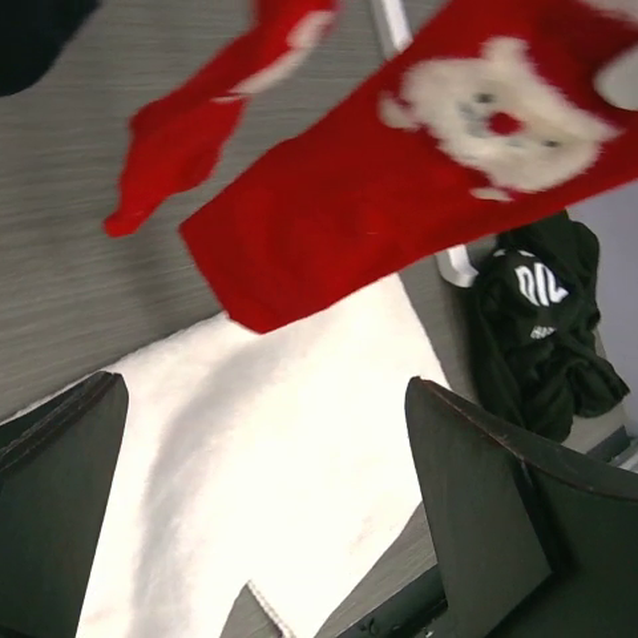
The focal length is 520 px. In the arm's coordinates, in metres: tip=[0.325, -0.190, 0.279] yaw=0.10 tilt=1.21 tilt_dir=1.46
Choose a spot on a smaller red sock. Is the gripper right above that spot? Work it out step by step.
Smaller red sock: at (197, 126)
Where the gripper would land: (92, 436)
Gap right in the picture ≈ -0.020 m (measured parallel to the ground, though from here the point appears right of the landing spot)
Gap up in the picture ≈ 0.088 m
Picture right, in the arm's axes = (cos(yaw), sin(yaw)) = (cos(0.10), sin(0.10)) = (0.995, 0.100)
Picture up, in the arm's axes = (-sin(yaw), cos(yaw)) = (-0.100, 0.995)
Move = gap right × picture right + gap up × picture up = -0.020 × (0.995, 0.100) + 0.088 × (-0.100, 0.995) = (-0.029, 0.086) m
Target = tip + move = (0.325, -0.190) + (-0.029, 0.086) = (0.296, -0.104) m
Length of the move = √((-0.029)² + 0.086²) = 0.091 m
Lined up (within 0.02 m)? 0.091 ≥ 0.02, so no
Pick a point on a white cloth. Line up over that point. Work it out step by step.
White cloth: at (263, 465)
Where the gripper would land: (92, 436)
Gap right in the picture ≈ 0.125 m
Gap up in the picture ≈ -0.019 m
Picture right, in the arm's axes = (cos(yaw), sin(yaw)) = (cos(0.10), sin(0.10)) = (0.995, 0.100)
Picture up, in the arm's axes = (-sin(yaw), cos(yaw)) = (-0.100, 0.995)
Move = gap right × picture right + gap up × picture up = 0.125 × (0.995, 0.100) + (-0.019) × (-0.100, 0.995) = (0.126, -0.006) m
Target = tip + move = (0.325, -0.190) + (0.126, -0.006) = (0.451, -0.196) m
Length of the move = √(0.126² + (-0.006)²) = 0.126 m
Lined up to begin with (within 0.02 m)? 0.126 ≥ 0.02, so no
